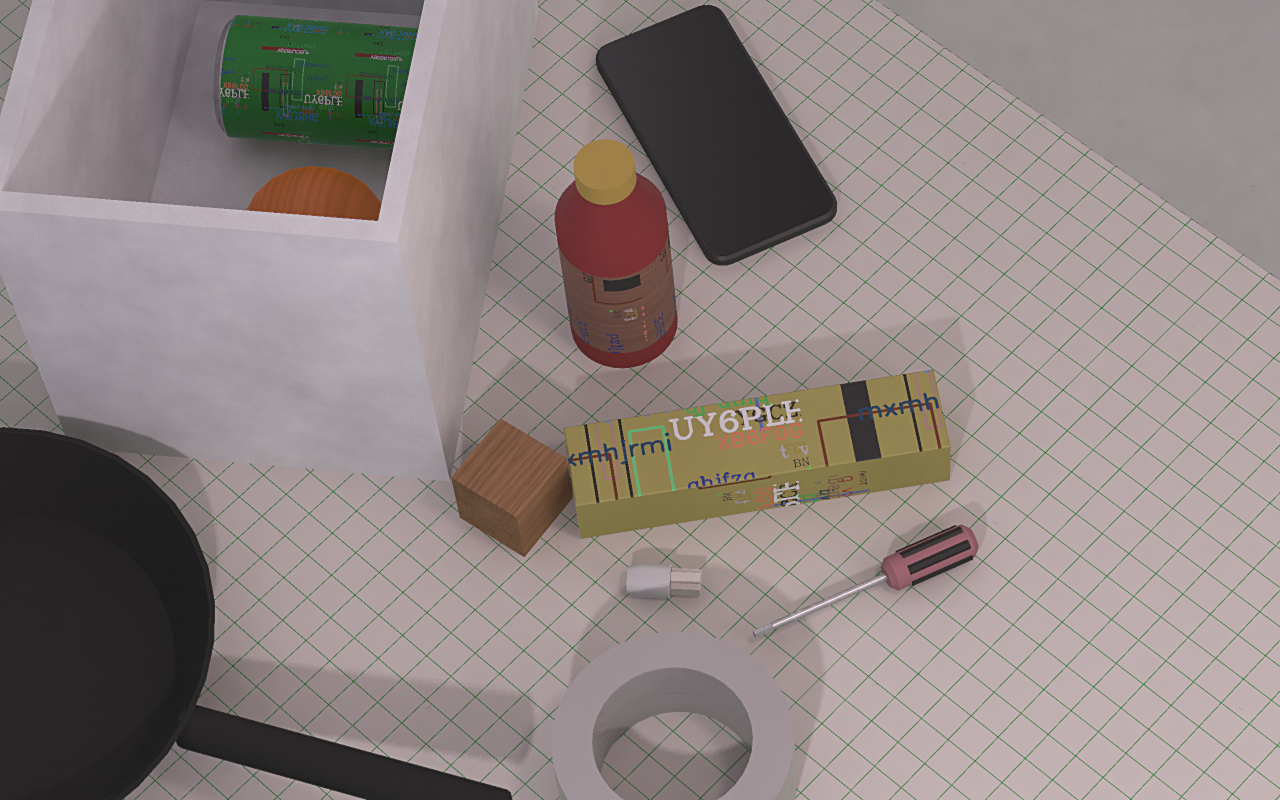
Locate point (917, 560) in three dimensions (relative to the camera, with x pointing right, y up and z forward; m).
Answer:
(0.137, -0.079, 1.741)

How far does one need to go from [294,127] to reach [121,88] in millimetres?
99

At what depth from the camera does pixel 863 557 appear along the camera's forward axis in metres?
1.764

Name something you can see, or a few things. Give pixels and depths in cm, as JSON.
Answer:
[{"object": "can", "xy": [312, 81], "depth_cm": 185.9}, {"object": "phone", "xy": [716, 135], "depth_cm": 189.2}]

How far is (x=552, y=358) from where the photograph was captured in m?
1.836

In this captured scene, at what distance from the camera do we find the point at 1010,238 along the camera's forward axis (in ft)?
6.089

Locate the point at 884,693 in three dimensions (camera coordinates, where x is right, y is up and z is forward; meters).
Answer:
(0.119, -0.143, 1.724)

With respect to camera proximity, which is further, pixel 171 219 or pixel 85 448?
pixel 85 448

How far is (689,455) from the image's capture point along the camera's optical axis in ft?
5.775

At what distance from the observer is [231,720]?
1.686 m

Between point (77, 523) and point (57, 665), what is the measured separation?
0.263 feet

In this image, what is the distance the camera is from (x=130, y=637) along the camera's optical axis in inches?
69.38

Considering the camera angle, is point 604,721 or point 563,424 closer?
point 604,721

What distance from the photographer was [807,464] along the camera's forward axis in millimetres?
1753

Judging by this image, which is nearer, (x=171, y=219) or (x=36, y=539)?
(x=171, y=219)

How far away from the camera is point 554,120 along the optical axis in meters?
1.914

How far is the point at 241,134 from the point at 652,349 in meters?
0.256

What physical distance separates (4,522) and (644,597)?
0.331 metres
